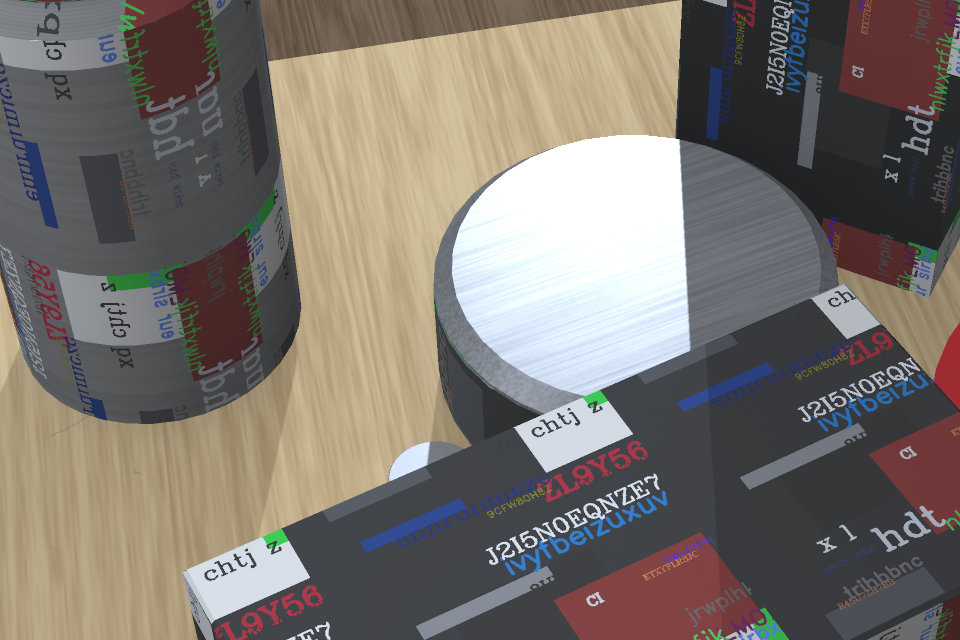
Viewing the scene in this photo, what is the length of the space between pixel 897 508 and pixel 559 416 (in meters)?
0.060

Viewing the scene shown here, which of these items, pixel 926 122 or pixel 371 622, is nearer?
pixel 371 622

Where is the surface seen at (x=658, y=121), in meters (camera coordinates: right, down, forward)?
(0.044, -0.049, 0.526)

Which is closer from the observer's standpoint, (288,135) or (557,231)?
(557,231)

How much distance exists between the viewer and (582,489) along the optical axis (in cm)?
36.1

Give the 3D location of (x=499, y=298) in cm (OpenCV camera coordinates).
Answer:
(0.4, -0.4, 44.0)

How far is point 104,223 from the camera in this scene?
0.413 meters

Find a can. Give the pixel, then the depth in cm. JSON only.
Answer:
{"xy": [610, 271], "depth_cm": 44.4}

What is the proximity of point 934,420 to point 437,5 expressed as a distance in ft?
5.557

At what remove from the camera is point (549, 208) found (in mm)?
457

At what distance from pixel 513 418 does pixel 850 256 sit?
0.330ft

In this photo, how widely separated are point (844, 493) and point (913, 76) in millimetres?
117

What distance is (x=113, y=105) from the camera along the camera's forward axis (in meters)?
0.391

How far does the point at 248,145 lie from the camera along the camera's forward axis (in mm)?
421

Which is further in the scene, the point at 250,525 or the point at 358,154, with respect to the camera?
the point at 358,154

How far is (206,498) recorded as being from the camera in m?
0.452

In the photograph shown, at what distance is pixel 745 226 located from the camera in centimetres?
45.2

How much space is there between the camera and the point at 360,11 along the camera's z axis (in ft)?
6.648
